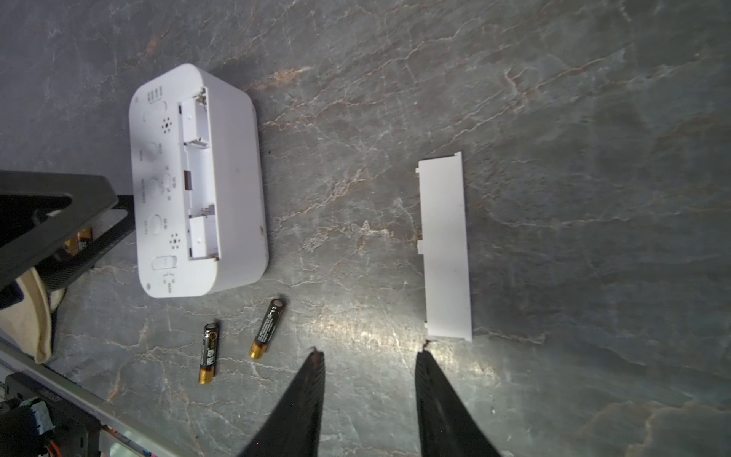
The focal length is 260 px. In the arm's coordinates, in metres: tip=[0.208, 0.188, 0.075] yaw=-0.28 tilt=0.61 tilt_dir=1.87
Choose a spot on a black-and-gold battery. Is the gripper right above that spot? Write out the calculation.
Black-and-gold battery: pixel (209, 354)
Going straight down, the gripper lands at: (407, 315)
Gap right in the picture ≈ -0.160 m
Gap up in the picture ≈ -0.045 m
Picture right, in the arm's axes = (cos(yaw), sin(yaw)) = (cos(-0.28), sin(-0.28)) = (0.961, -0.276)
Picture up, in the arm's axes = (-sin(yaw), cos(yaw)) = (0.276, 0.961)
Move = gap right · picture right + gap up · picture up = -0.160 · (0.961, -0.276) + (-0.045) · (0.276, 0.961) = (-0.166, 0.001) m
New position = tip + move = (0.208, 0.188) + (-0.166, 0.001) = (0.042, 0.189) m
Length of the move = √((-0.166)² + 0.001²) = 0.166 m
Lined up (within 0.02 m)? 0.166 ≥ 0.02, so no
